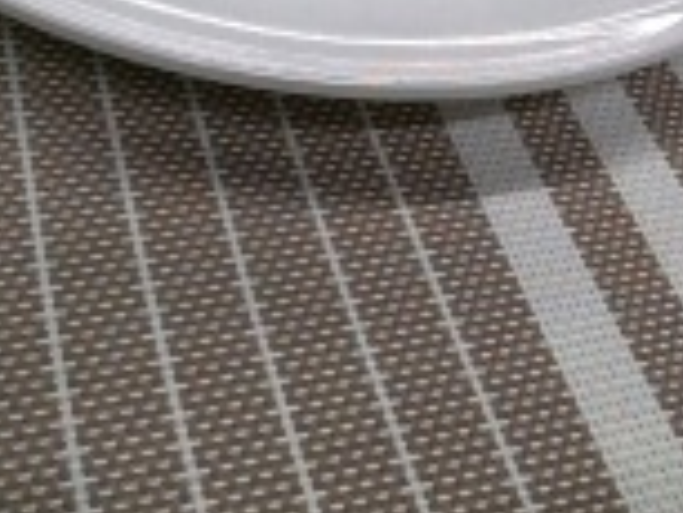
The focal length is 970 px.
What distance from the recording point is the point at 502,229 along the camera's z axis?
142 mm

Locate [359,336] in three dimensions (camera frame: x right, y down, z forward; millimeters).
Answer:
(2, 11, 128)

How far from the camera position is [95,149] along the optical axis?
13.9 centimetres

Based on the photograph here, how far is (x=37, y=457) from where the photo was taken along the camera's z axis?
11.2 centimetres

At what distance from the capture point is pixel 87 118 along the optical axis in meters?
0.14

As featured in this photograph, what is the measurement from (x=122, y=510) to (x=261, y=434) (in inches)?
0.73

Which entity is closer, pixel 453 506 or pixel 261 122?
pixel 453 506

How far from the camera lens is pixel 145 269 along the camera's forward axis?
12.9 centimetres

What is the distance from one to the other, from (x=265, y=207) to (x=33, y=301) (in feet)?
0.11

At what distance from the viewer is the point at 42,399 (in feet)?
0.38

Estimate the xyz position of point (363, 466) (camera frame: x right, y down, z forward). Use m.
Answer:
(0.003, 0.025, 0.118)

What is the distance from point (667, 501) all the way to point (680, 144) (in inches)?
2.47

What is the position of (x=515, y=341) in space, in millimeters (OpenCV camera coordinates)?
(23, 11, 132)

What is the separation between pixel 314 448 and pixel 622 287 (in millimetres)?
52

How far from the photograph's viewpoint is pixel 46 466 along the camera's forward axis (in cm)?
11.2

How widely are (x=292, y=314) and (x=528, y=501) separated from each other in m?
0.04

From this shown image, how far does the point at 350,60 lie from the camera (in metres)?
0.13

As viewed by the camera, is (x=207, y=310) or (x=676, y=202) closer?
(x=207, y=310)

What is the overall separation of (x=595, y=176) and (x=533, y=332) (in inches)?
1.27

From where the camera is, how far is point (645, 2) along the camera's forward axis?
0.15m
